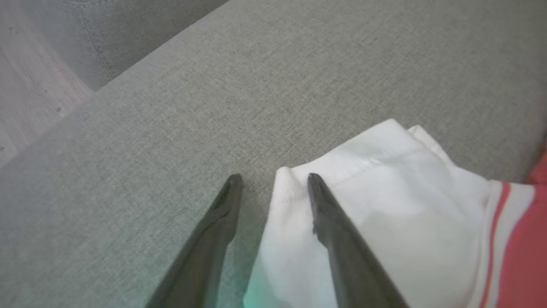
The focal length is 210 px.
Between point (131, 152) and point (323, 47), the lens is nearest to point (131, 152).
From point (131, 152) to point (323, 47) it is 140 millimetres.
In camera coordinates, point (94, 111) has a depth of 131 millimetres.
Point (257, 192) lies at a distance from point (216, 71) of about 85 millimetres.
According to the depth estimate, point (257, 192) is 112 millimetres from the camera.
